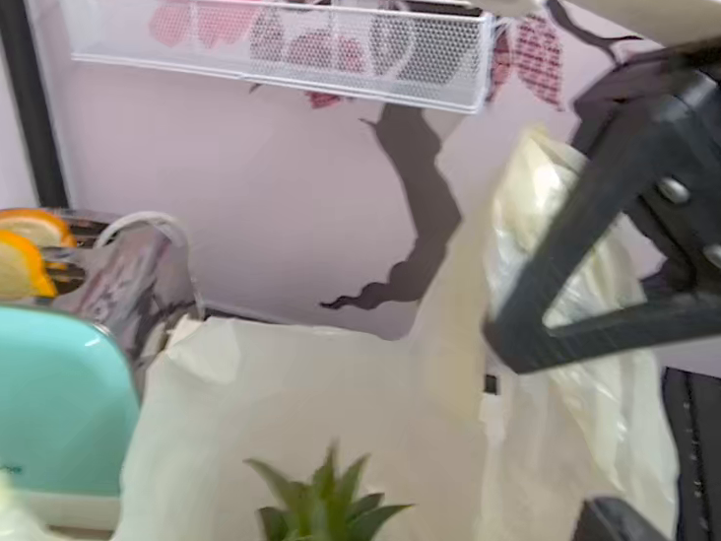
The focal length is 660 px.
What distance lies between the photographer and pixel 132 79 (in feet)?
2.38

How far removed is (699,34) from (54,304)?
1.422 ft

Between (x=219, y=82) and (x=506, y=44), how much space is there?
0.30 m

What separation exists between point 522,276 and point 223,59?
21.53 inches

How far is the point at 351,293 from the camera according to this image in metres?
0.78

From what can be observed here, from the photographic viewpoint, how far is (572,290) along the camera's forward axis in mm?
204

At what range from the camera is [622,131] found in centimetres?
18.8

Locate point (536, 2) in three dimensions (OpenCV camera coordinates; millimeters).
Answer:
(47, -69, 182)

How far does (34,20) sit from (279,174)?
13.75 inches

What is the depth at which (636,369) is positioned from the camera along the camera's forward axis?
0.22m

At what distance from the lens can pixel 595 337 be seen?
20.0cm

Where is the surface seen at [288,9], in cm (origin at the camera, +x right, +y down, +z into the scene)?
(-7.2, -24.1, 61.7)

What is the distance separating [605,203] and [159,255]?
1.434 feet

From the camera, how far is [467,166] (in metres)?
0.66

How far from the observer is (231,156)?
0.74m

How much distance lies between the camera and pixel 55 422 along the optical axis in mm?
497

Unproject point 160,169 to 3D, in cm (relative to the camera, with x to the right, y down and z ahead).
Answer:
(-24.9, -11.9, 77.9)
